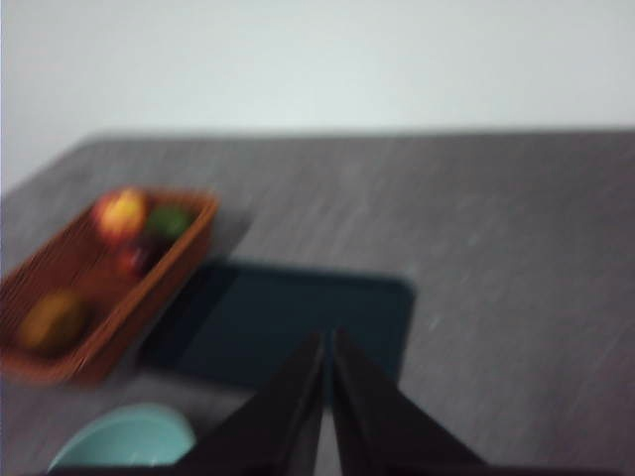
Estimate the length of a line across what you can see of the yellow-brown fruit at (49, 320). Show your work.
Real size ≈ 5.9 cm
Edges: (38, 302), (67, 348)
Apparent size = √((67 − 38)² + (348 − 302)²) = 54 px
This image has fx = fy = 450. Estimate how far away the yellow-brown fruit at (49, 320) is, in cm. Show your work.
Depth = focal length × real size / apparent size = 450 × 5.9 / 54 = 49.2 cm
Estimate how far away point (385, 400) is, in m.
0.08
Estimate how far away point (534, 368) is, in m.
0.39
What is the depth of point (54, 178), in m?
0.86
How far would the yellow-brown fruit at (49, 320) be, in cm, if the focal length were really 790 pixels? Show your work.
Depth = focal length × real size / apparent size = 790 × 5.9 / 54 = 86.3 cm
